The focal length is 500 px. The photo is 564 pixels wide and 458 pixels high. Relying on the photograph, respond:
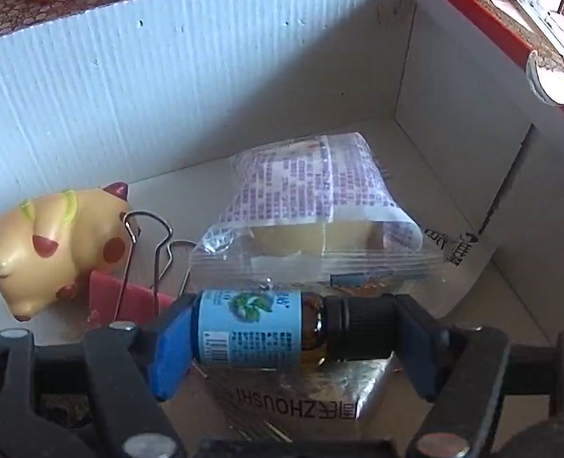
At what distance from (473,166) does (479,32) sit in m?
0.069

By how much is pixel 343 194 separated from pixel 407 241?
0.027m

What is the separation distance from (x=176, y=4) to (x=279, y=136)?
0.105 metres

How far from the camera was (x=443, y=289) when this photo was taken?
232mm

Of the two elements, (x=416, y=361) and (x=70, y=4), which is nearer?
(x=416, y=361)

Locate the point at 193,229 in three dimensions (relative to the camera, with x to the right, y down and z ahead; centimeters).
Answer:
(-4.5, 0.1, 25.0)

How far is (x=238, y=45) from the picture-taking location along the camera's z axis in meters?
0.227

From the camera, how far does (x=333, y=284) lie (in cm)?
16.8

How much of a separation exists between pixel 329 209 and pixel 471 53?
0.359 feet

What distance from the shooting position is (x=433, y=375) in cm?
9.7

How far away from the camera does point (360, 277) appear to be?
0.166 meters

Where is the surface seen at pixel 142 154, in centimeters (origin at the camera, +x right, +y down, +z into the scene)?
(-7.4, -3.9, 25.5)

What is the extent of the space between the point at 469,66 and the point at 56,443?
0.221 m

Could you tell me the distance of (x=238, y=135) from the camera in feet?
0.884

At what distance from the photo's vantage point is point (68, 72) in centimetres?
20.2

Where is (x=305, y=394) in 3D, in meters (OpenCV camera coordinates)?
(0.008, 0.056, 0.160)

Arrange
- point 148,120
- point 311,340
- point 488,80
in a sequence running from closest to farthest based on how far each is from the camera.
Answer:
point 311,340 < point 488,80 < point 148,120

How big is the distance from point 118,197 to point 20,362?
0.154 m

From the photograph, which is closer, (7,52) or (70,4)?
(7,52)

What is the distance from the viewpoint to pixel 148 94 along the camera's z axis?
22.8cm

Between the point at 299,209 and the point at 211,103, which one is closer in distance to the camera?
the point at 299,209

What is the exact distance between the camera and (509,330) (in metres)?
0.218

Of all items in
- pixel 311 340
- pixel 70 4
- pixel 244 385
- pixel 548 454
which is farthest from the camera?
pixel 70 4
